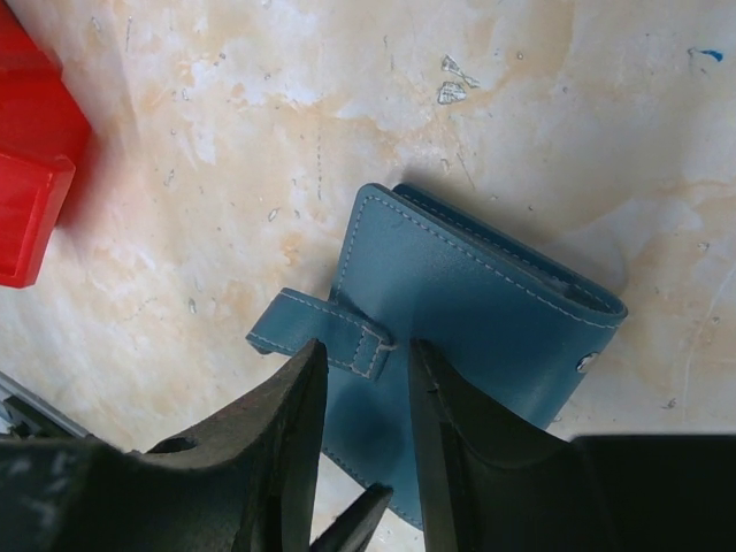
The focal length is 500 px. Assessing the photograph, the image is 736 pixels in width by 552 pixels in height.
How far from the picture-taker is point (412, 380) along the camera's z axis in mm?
136

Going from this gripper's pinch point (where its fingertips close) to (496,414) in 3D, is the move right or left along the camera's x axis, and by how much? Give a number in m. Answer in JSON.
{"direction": "right", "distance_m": 0.022}

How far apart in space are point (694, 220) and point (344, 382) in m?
0.111

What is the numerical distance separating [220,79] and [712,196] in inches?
6.23

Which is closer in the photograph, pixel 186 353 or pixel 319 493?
pixel 319 493

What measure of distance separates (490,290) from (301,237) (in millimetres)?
82

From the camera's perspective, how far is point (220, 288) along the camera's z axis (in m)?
0.228

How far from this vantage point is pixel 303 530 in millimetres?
100

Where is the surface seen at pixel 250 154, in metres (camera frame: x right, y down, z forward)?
(-0.043, -0.045, 0.185)

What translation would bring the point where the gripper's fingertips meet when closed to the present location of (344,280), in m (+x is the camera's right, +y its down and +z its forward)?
(-0.008, -0.020, 0.008)

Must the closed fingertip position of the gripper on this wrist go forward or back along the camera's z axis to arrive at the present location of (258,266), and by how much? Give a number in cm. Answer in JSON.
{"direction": "forward", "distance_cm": 5.8}

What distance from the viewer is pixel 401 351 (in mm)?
152

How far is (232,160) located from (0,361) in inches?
17.75

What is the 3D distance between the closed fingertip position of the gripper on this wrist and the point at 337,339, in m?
0.015

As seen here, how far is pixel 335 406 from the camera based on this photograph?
0.564 feet

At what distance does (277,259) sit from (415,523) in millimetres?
109

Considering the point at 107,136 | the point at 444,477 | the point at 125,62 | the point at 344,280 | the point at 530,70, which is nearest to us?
the point at 444,477

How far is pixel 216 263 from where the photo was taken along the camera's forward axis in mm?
223

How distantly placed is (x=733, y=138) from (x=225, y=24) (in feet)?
0.503

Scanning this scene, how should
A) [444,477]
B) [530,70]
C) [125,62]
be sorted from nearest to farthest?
1. [444,477]
2. [530,70]
3. [125,62]

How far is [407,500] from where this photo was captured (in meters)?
0.165

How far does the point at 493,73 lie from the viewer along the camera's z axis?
0.124 metres

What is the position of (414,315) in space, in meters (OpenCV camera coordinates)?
(0.014, 0.012, 0.145)

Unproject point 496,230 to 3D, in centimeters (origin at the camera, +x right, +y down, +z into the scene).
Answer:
(3.6, -1.3, 13.8)

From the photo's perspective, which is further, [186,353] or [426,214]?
[186,353]

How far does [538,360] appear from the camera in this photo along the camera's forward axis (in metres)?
0.125
